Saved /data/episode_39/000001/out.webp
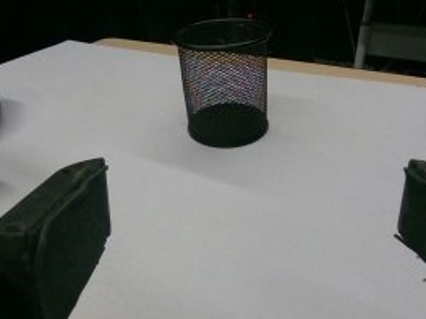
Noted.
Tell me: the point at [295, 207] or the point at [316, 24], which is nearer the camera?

point at [295, 207]

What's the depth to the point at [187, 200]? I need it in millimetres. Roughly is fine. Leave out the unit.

280

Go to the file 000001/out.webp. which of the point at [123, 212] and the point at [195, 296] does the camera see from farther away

point at [123, 212]

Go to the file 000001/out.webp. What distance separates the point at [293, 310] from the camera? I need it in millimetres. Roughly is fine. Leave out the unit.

198

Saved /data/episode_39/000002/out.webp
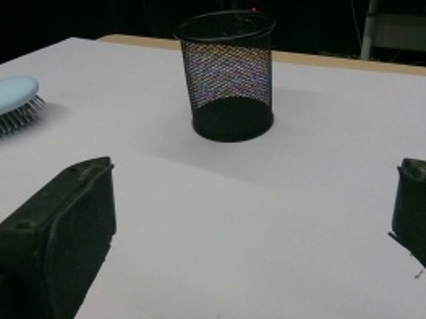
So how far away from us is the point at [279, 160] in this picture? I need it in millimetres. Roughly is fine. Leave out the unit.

301

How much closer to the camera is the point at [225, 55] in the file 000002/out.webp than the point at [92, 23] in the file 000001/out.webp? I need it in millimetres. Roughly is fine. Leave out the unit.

1290

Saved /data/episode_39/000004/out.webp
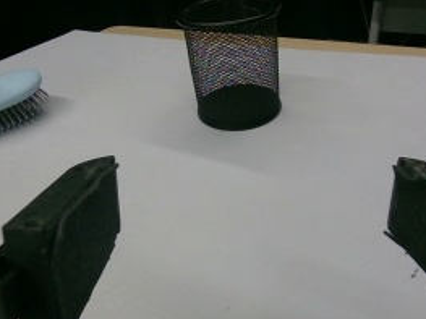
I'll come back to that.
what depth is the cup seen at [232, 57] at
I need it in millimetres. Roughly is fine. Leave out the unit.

281

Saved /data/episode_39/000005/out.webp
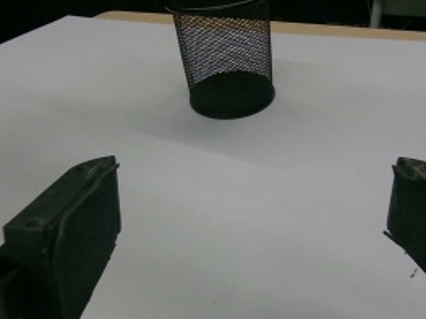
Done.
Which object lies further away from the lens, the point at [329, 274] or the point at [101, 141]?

point at [101, 141]

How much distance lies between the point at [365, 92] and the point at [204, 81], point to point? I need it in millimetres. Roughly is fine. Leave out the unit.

149

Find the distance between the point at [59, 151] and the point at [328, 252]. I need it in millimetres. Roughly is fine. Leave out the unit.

237

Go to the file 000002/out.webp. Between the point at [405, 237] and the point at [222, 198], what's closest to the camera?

point at [405, 237]

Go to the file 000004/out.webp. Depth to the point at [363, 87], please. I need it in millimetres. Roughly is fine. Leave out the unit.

356

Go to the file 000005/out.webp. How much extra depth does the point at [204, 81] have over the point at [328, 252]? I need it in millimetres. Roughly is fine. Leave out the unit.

100

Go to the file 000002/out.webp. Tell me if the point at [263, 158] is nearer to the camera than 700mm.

yes

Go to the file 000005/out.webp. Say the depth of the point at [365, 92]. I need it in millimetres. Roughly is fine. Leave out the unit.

319

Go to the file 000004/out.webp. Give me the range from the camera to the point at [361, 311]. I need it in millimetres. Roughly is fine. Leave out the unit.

177

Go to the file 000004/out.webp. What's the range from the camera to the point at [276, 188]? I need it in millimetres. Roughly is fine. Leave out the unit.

256

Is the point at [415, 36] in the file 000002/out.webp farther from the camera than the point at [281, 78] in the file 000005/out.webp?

yes

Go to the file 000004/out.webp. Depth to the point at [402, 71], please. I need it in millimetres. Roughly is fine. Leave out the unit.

374

